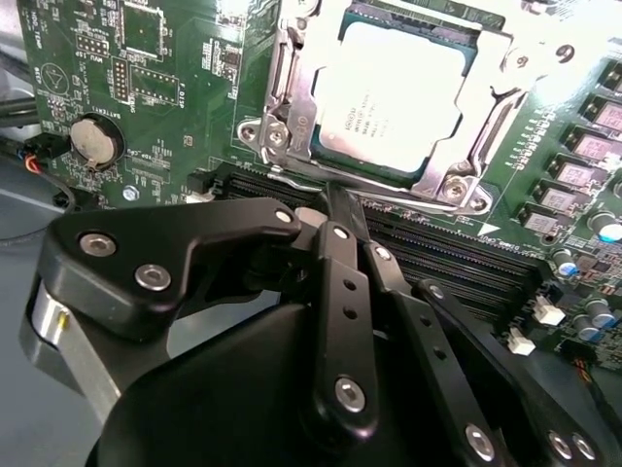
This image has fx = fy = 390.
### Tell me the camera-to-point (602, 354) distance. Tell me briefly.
The camera is 180 mm from point (602, 354).

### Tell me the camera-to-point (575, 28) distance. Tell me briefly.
The camera is 113 mm from point (575, 28).

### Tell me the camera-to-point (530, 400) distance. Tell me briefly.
The camera is 86 mm from point (530, 400).

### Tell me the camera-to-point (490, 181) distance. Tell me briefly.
The camera is 145 mm from point (490, 181).

